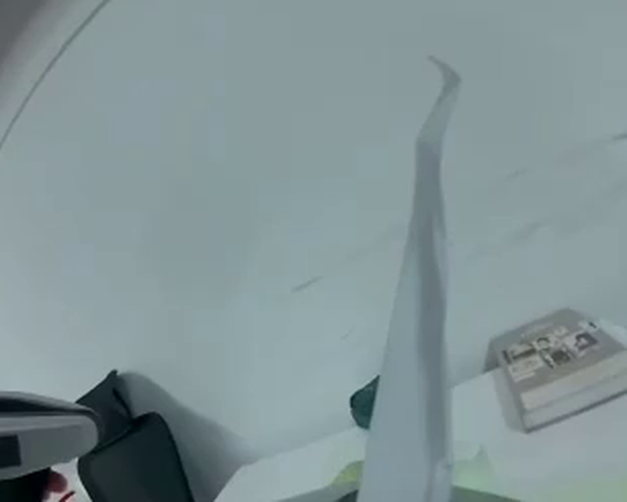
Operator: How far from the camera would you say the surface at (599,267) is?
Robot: 18.4 in
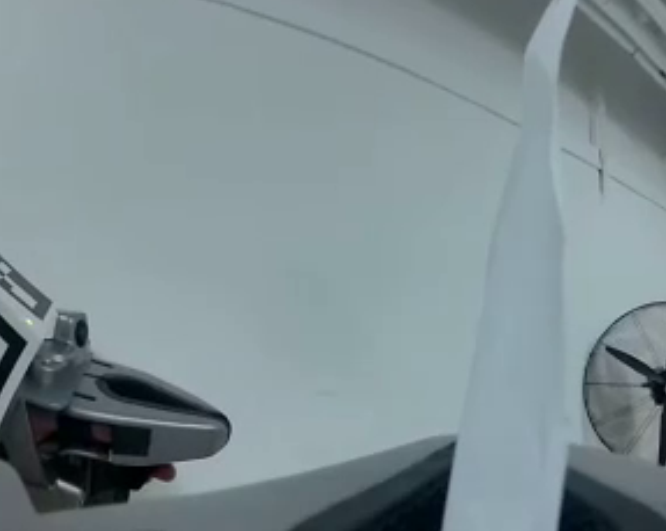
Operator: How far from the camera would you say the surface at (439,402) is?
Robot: 41.6 in
